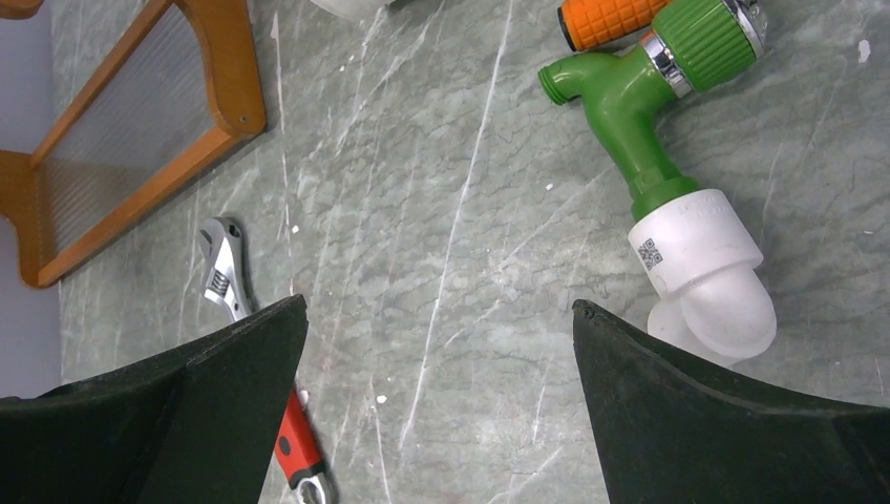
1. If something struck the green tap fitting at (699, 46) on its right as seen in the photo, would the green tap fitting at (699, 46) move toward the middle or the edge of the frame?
The middle
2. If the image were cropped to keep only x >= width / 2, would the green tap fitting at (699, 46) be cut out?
No
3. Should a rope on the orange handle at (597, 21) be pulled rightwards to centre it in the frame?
No
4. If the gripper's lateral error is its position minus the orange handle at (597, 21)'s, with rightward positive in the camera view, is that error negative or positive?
Negative
